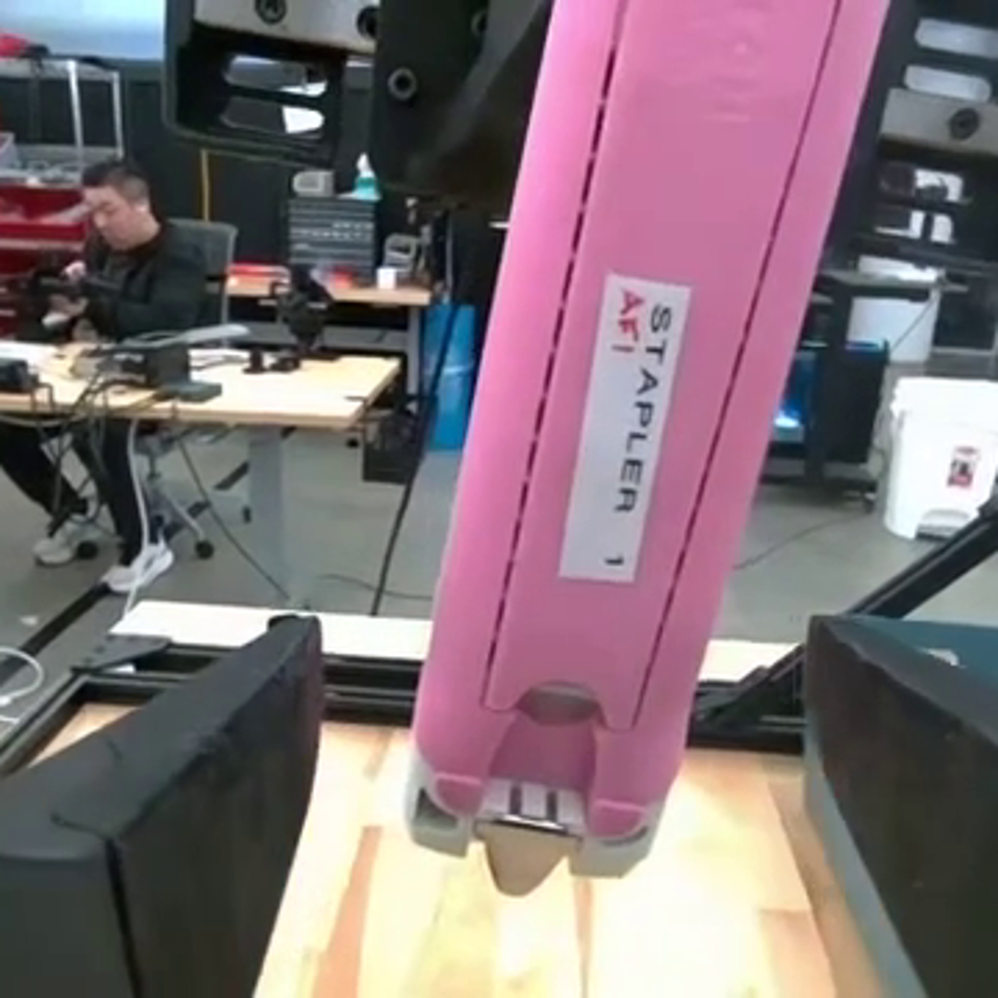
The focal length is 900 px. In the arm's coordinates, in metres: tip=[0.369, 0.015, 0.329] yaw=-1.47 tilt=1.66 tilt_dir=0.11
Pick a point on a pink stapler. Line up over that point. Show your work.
Pink stapler: pixel (697, 95)
Going straight down, the gripper lands: below the picture
Offset right in the picture: about 0.009 m
Offset up in the picture: about 0.005 m
Picture right, in the arm's axes = (cos(yaw), sin(yaw)) = (cos(-1.47), sin(-1.47)) = (0.101, -0.995)
Picture up, in the arm's axes = (-sin(yaw), cos(yaw)) = (0.995, 0.101)
Move = offset right * picture right + offset up * picture up = 0.009 * (0.101, -0.995) + 0.005 * (0.995, 0.101) = (0.006, -0.008) m
Target = tip + move = (0.369, 0.015) + (0.006, -0.008) = (0.375, 0.007) m
Length of the move = sqrt(0.006^2 + (-0.008)^2) = 0.010 m
Lined up before the move (within 0.02 m)? 0.010 < 0.02, so yes
